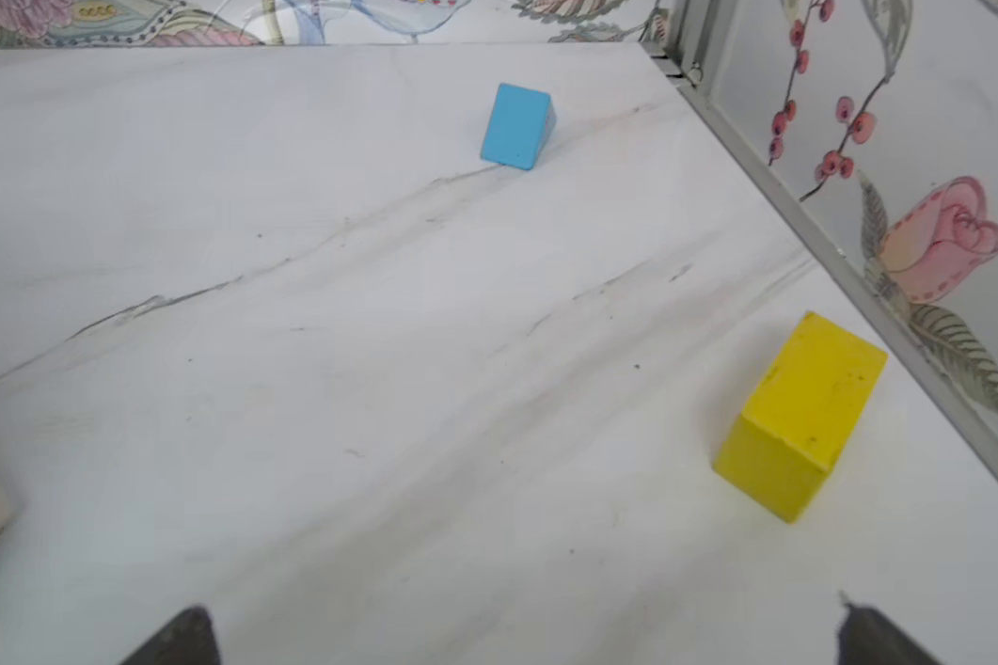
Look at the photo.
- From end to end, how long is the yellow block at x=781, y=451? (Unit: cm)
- Approximately 6.5 centimetres.
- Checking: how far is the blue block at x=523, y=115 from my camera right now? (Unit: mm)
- Approximately 332 millimetres.
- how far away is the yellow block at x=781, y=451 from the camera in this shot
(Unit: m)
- Approximately 0.191 metres.
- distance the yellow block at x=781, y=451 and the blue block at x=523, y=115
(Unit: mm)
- Approximately 208 millimetres.
